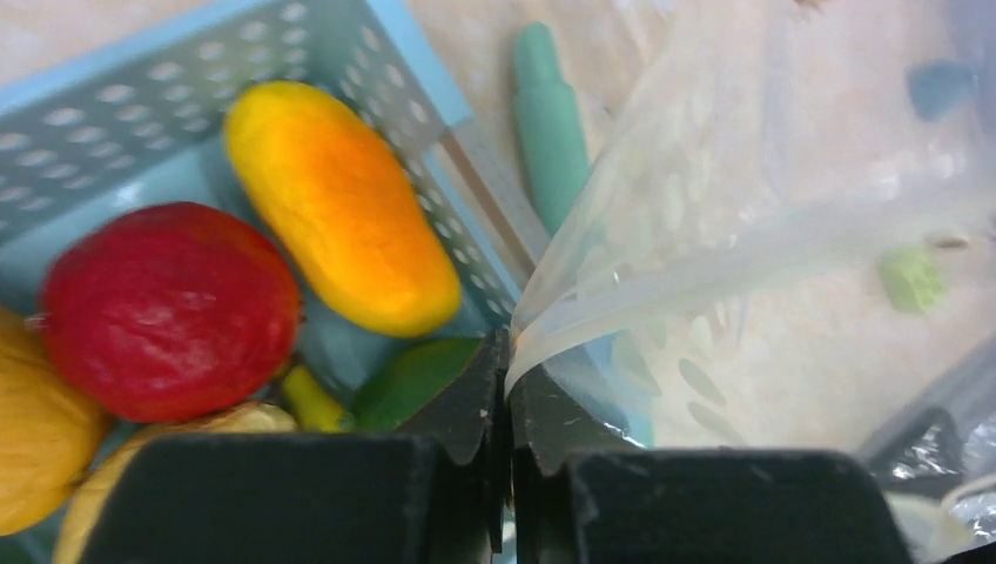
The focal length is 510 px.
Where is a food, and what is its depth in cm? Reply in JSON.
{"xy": [341, 206], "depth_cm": 18.7}
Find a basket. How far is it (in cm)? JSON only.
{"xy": [129, 71], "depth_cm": 14.4}
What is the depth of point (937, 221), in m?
0.430
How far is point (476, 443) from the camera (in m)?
0.073
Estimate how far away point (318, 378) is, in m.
0.236
